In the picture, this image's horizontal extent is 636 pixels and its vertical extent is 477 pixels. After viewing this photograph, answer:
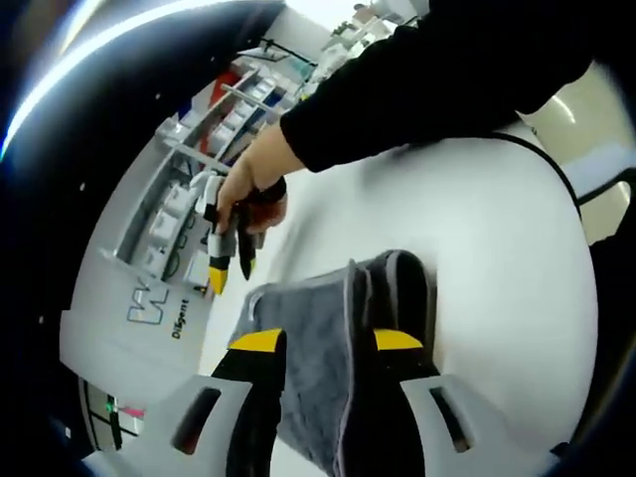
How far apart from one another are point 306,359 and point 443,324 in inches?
4.66

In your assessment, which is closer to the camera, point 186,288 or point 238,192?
point 238,192

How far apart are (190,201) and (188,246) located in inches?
28.70

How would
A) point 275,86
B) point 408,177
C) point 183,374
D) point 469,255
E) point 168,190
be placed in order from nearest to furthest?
point 469,255 < point 408,177 < point 183,374 < point 168,190 < point 275,86

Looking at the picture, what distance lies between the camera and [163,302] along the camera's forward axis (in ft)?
6.353

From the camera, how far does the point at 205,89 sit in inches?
119.66

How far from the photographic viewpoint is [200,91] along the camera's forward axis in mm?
2971

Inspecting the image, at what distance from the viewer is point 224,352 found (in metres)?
0.464

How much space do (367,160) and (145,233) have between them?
2.840m

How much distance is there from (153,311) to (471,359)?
2.846 meters

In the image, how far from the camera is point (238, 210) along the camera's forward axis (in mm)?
330

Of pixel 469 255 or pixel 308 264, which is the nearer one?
pixel 469 255

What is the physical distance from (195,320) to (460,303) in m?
2.771

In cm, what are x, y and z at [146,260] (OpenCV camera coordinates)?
(-180.5, 23.8, 161.3)

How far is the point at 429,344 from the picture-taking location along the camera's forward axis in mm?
110

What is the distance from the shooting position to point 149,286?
1.879m

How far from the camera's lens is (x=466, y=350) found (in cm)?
8.8

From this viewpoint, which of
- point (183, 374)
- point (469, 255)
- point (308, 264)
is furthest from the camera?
point (183, 374)

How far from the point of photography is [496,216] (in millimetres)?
103

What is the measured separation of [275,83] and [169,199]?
3.211m

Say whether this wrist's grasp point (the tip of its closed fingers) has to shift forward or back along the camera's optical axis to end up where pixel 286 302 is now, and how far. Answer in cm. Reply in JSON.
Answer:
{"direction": "forward", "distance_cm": 11.1}

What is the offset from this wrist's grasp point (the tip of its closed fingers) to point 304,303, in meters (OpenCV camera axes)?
(-0.014, 0.016, 0.082)

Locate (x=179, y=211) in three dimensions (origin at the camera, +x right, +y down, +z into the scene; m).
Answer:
(-1.481, -0.278, 1.828)

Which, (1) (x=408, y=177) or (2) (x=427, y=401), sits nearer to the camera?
(2) (x=427, y=401)

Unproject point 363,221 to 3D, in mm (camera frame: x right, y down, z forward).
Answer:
(44, -18, 220)

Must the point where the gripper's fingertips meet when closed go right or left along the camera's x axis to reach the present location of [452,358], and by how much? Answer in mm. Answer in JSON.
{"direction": "right", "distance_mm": 81}

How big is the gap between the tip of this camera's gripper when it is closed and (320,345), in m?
0.055
